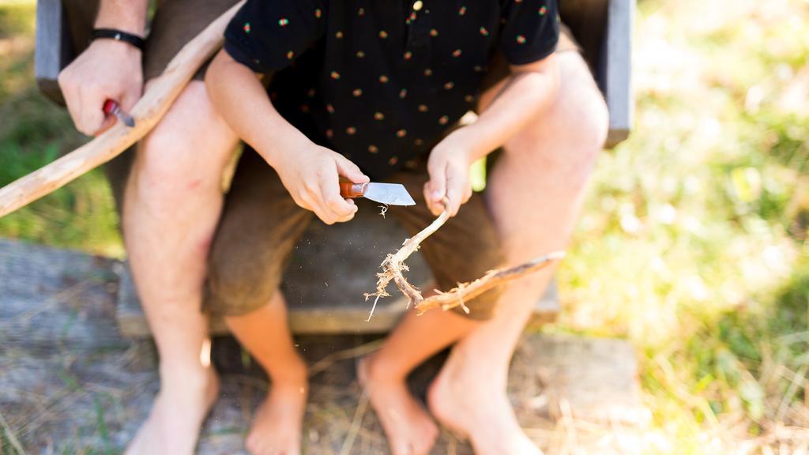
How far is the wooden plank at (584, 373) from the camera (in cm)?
153.3
